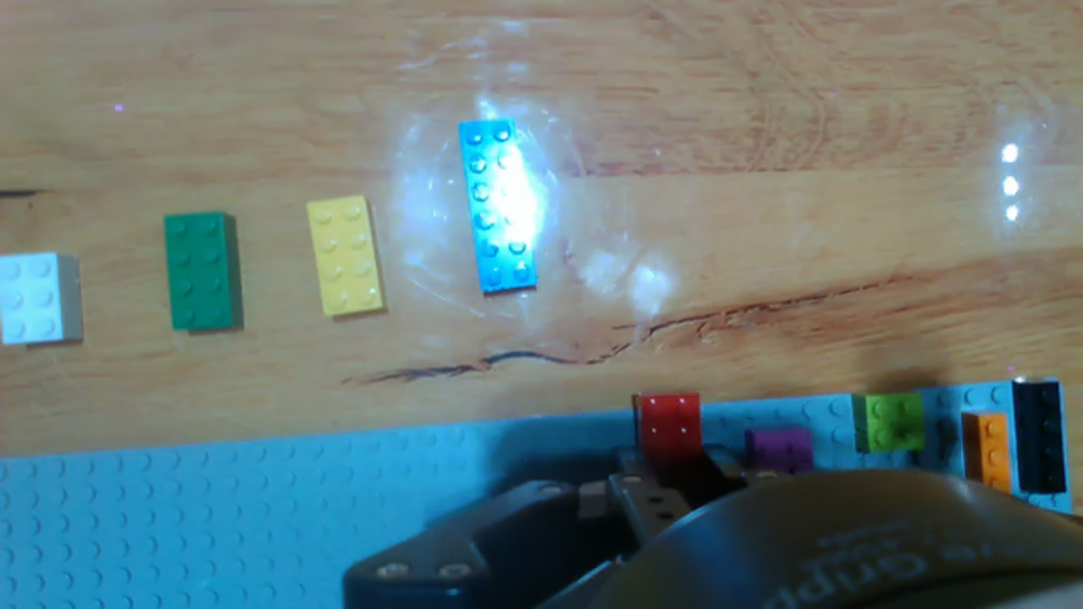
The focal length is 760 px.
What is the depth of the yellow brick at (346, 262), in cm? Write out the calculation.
Physical size ≈ 3.2 cm
Edge pixels: (337, 200), (354, 312)
Size in pixels = √((354 - 337)² + (312 - 200)²) = 113 px
Depth = focal length · physical size / size in pixels = 760 · 3.2 / 113 = 21.5 cm
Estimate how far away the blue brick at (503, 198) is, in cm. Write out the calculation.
Physical size ≈ 4.8 cm
Edge pixels: (492, 120), (516, 287)
Size in pixels = √((516 - 492)² + (287 - 120)²) = 169 px
Depth = focal length · physical size / size in pixels = 760 · 4.8 / 169 = 21.6 cm
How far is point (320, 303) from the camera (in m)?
0.223
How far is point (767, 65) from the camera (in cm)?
22.9
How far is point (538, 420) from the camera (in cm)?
22.3
